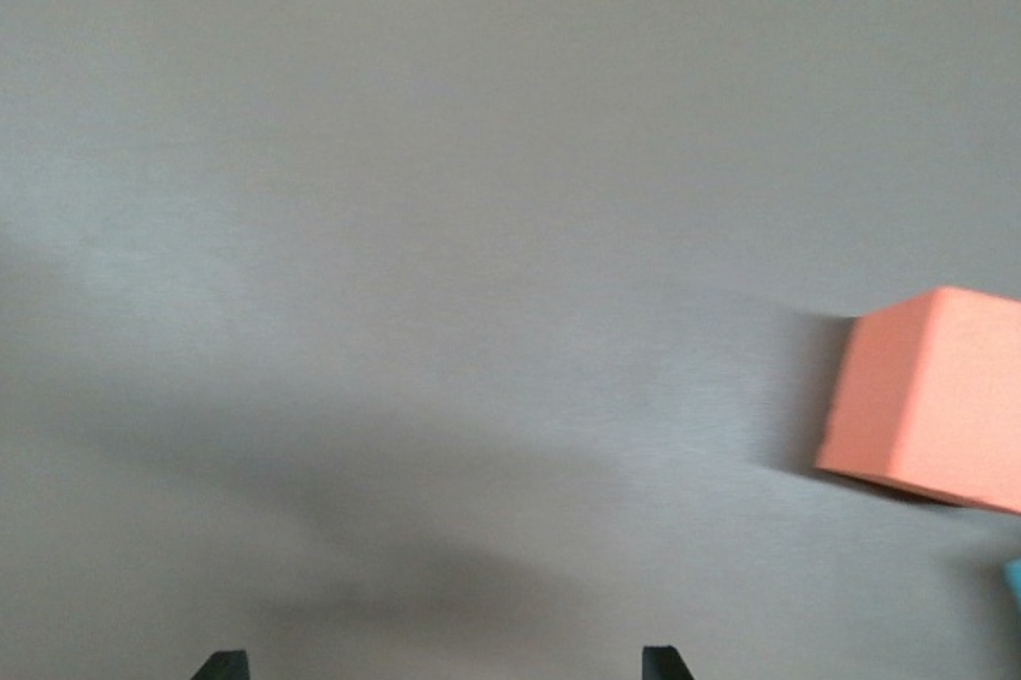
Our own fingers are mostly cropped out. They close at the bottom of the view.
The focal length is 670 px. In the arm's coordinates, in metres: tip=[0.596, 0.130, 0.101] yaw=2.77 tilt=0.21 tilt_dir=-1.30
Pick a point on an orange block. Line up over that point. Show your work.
Orange block: at (932, 417)
Spot straight below the gripper: (495, 576)
Offset right in the picture ~ 0.141 m
Offset up in the picture ~ 0.058 m
Picture right, in the arm's axes = (cos(yaw), sin(yaw)) = (cos(2.77), sin(2.77)) = (-0.932, 0.363)
Picture up, in the arm's axes = (-sin(yaw), cos(yaw)) = (-0.363, -0.932)
Move = offset right * picture right + offset up * picture up = 0.141 * (-0.932, 0.363) + 0.058 * (-0.363, -0.932) = (-0.152, -0.003) m
Goal = tip + move = (0.596, 0.130) + (-0.152, -0.003) = (0.444, 0.127) m
Distance to move = sqrt((-0.152)**2 + (-0.003)**2) = 0.152 m
Already lined up (within 0.02 m)? 0.152 >= 0.02, so no
